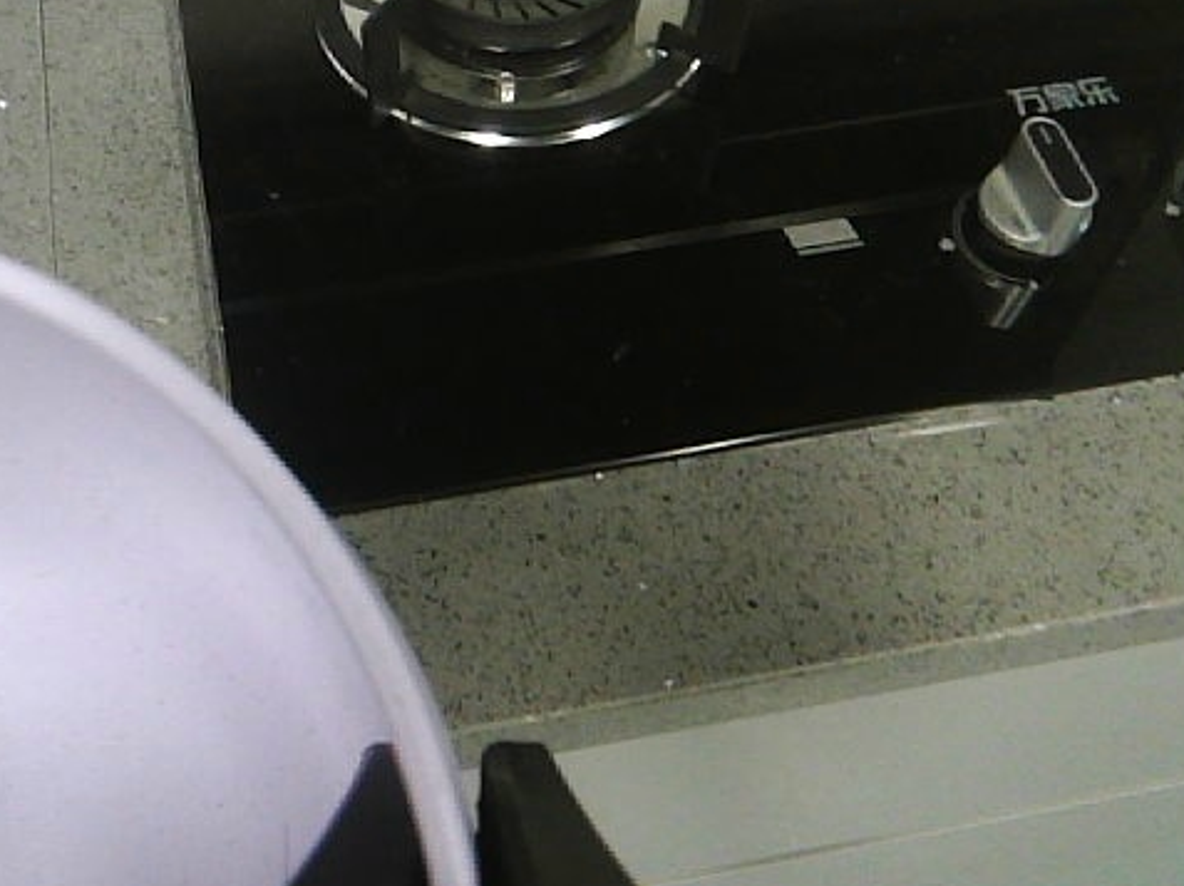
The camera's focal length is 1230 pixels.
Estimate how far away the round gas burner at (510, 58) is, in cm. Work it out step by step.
Real span: about 15.3 cm
Edge pixels: (331, 58), (696, 58)
Span in pixels = 696 - 331 = 365 px
Depth = focal length * real span / span in pixels = 1230 * 15.3 / 365 = 51.6 cm
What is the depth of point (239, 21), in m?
0.54
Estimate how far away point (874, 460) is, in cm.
43.8
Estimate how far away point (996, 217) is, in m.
0.47
